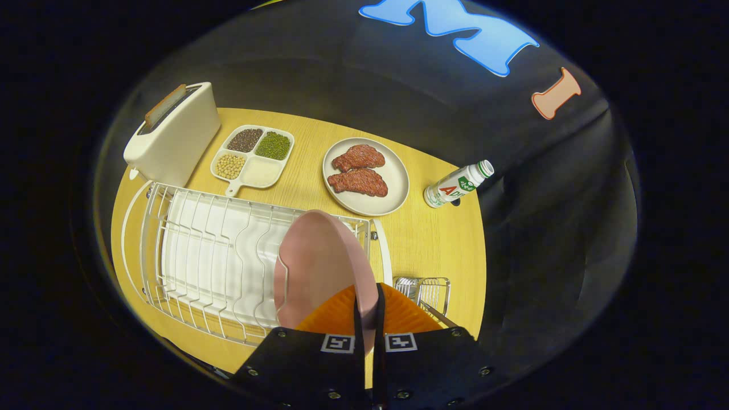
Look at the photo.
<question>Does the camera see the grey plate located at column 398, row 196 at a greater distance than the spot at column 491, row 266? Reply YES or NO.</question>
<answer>NO</answer>
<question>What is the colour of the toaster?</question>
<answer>The toaster is white.</answer>
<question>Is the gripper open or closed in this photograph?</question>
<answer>Closed, holding an object</answer>
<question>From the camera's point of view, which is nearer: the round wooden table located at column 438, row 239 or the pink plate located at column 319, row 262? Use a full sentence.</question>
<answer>Of the round wooden table located at column 438, row 239 and the pink plate located at column 319, row 262, the shallower in depth is the pink plate.</answer>
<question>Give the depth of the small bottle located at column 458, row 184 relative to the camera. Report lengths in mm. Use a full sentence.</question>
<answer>The z-distance from the camera to the small bottle located at column 458, row 184 is 362 millimeters.</answer>
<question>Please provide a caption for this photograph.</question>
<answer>A gripper holds a pink plate at a white dish rack on a wooden table set with a toaster and food.</answer>
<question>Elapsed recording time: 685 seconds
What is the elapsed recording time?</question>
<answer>685 seconds</answer>
